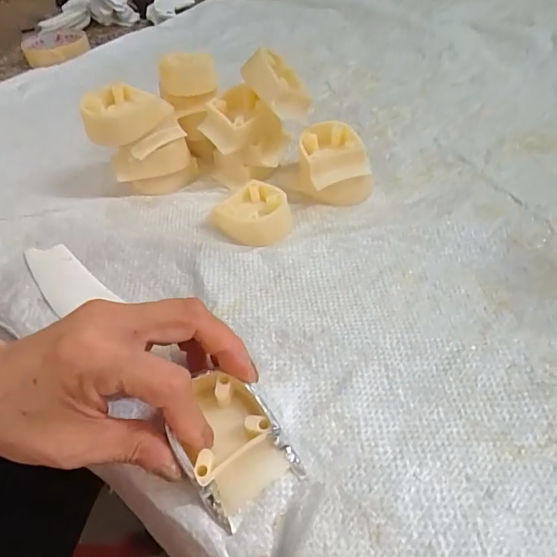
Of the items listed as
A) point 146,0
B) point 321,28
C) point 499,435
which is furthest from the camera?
point 146,0

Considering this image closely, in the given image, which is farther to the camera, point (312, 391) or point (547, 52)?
point (547, 52)

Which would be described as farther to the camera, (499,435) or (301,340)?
(301,340)

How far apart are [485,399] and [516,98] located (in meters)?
0.370

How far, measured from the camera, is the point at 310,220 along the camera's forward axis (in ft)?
1.066

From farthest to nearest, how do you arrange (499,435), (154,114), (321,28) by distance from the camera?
(321,28) > (154,114) > (499,435)

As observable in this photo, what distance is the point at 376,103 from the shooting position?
0.449 m

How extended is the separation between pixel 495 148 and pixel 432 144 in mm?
54

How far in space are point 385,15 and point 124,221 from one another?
482 millimetres

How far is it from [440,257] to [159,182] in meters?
0.227

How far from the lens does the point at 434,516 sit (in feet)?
0.608

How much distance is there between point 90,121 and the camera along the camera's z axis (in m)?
0.299

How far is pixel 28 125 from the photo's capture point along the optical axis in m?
0.455

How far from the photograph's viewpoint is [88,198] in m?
0.344

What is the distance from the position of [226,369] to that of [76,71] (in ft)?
1.591

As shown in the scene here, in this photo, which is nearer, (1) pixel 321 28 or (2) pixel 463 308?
(2) pixel 463 308

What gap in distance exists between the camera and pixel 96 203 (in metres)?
0.340

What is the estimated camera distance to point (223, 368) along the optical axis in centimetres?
20.7

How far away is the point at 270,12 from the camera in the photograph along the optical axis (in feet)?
2.121

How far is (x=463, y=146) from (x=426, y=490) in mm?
297

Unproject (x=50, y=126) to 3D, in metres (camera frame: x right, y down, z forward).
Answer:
(-0.244, -0.163, 0.451)

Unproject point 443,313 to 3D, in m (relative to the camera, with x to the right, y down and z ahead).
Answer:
(0.100, 0.022, 0.256)

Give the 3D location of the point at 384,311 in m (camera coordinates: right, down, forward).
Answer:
(0.065, 0.020, 0.259)
